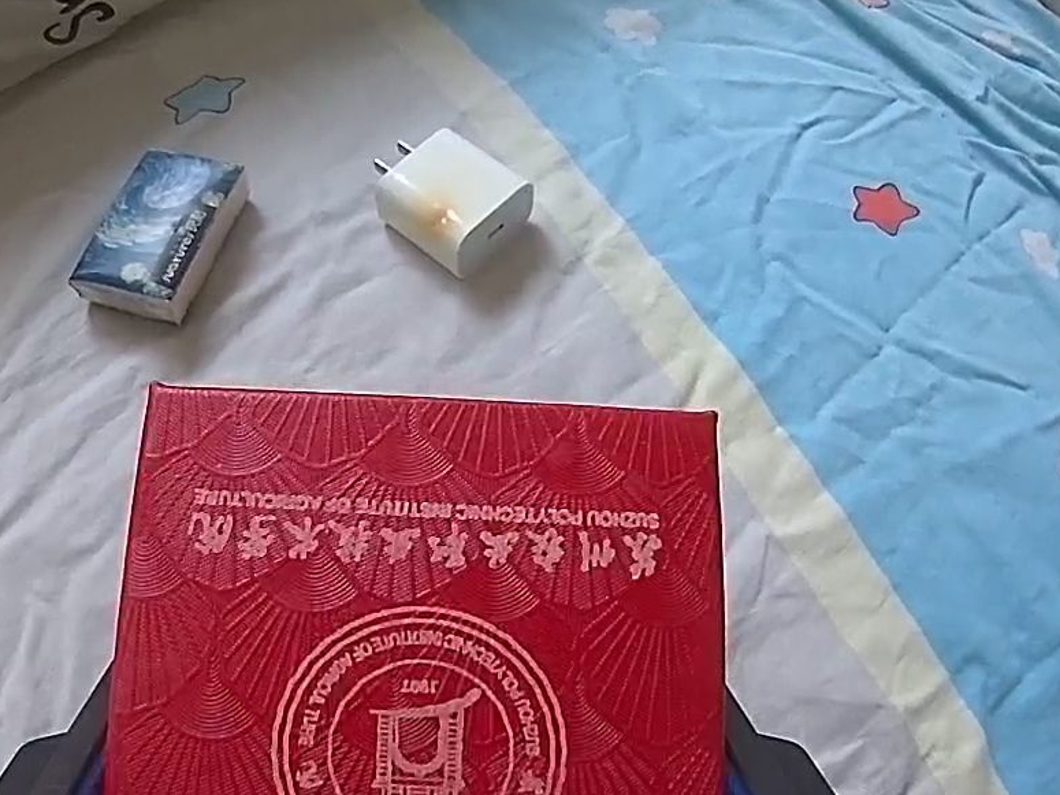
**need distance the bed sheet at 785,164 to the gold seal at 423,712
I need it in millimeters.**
323

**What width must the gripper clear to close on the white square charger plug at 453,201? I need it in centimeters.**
4.9

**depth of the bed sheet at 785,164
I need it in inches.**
12.8

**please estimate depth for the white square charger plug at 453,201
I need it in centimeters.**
28.7

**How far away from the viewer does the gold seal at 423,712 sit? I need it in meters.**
0.086

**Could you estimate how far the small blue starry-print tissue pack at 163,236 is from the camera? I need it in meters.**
0.286

